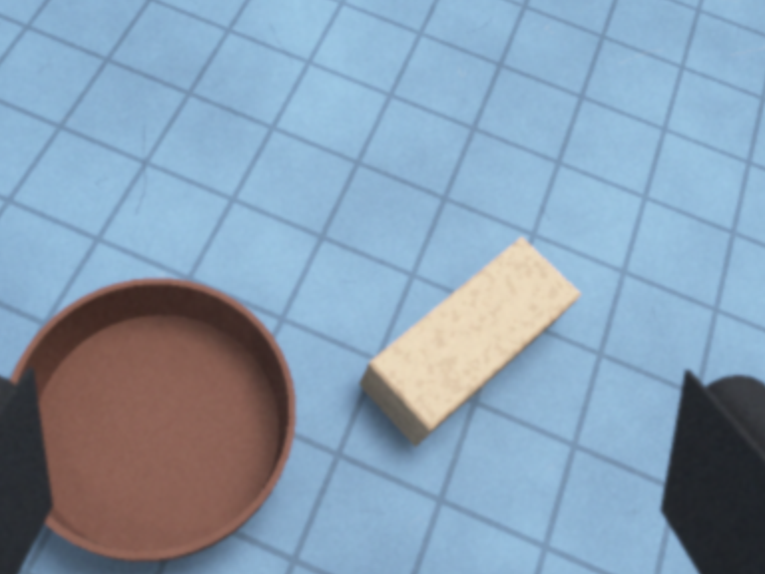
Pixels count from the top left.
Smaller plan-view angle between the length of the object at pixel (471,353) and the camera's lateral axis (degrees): 43 degrees
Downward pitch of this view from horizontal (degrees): 63 degrees
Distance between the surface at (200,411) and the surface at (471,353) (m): 0.07 m
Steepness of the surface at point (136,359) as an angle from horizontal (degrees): 0 degrees
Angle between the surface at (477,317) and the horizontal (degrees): 0 degrees
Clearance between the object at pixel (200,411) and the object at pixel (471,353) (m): 0.02 m
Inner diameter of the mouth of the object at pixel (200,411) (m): 0.06 m
